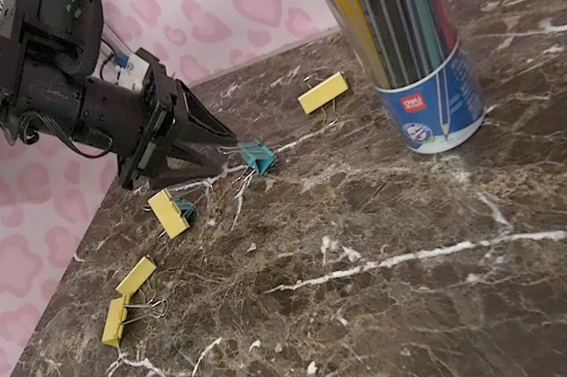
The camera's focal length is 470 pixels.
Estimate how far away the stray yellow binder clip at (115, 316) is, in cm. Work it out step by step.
Physical span ≈ 5.3 cm
Opposite edges: (109, 344), (121, 295)
Span in pixels = √((121 - 109)² + (344 - 295)²) = 50 px
Distance from the camera = focal length · physical span / span in pixels = 470 · 5.3 / 50 = 49.8 cm
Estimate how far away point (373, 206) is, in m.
0.39
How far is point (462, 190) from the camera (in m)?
0.35
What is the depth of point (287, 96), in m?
0.57
